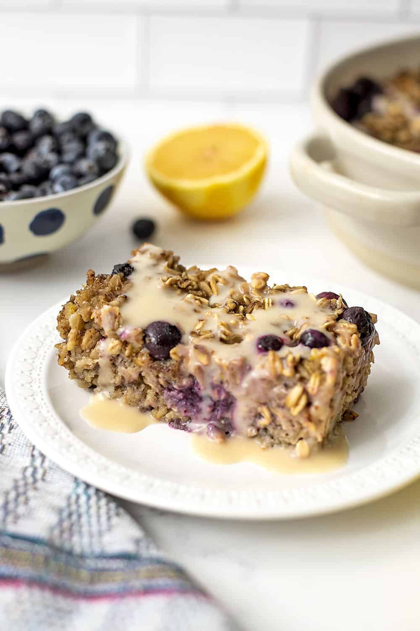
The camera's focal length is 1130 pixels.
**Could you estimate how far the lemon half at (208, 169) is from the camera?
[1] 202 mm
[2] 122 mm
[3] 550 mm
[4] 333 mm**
3

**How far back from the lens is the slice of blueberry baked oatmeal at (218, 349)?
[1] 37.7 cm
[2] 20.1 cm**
1

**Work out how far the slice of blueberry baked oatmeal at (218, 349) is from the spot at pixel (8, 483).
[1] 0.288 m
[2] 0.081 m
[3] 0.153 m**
2

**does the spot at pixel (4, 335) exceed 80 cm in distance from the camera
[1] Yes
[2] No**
2

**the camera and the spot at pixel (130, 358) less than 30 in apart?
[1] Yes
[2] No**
1

